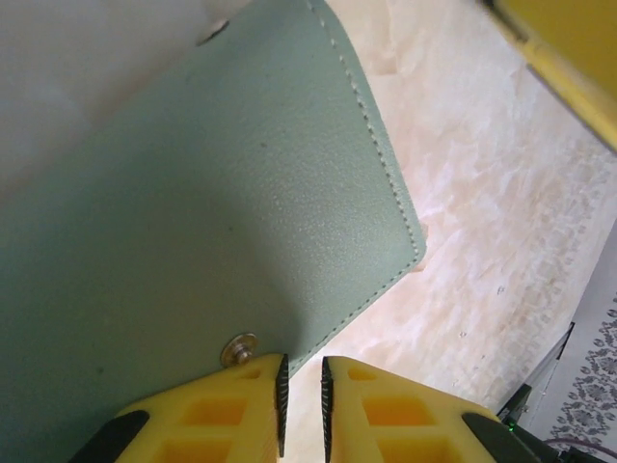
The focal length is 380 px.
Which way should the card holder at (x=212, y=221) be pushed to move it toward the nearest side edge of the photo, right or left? left
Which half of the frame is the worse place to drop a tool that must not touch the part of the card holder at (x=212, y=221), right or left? left
